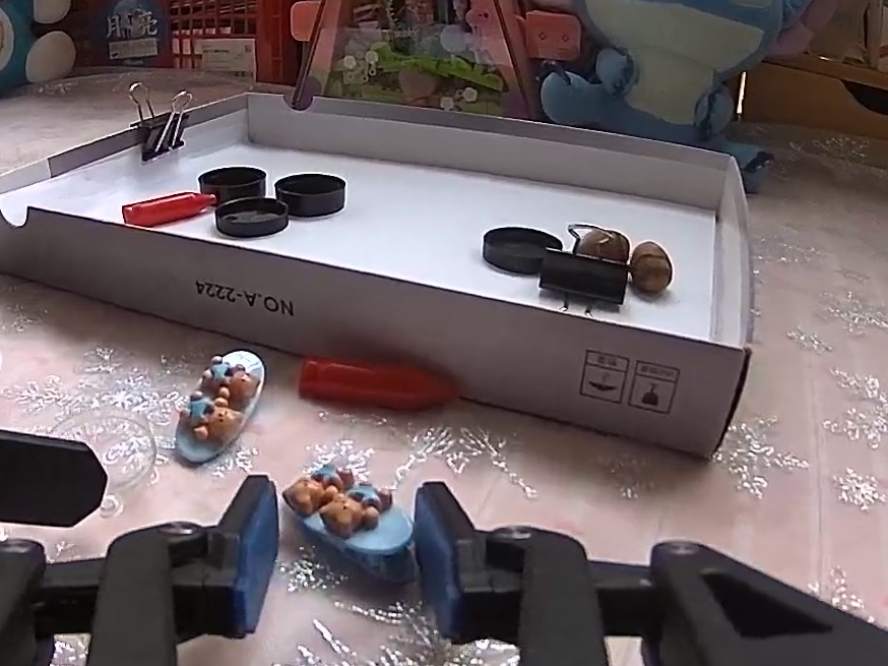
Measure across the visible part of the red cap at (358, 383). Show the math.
True size ≈ 4.6 cm
Opposite edges: (300, 379), (458, 392)
Size in pixels = √((458 − 300)² + (392 − 379)²) = 159 px
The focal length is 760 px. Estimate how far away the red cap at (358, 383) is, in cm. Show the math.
Distance = focal length × true size ÷ size in pixels = 760 × 4.6 ÷ 159 = 22.0 cm
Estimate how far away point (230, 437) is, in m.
0.200
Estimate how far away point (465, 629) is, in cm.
9.6
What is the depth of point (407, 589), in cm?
15.6
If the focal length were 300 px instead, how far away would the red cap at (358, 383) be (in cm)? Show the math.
Distance = focal length × true size ÷ size in pixels = 300 × 4.6 ÷ 159 = 8.7 cm
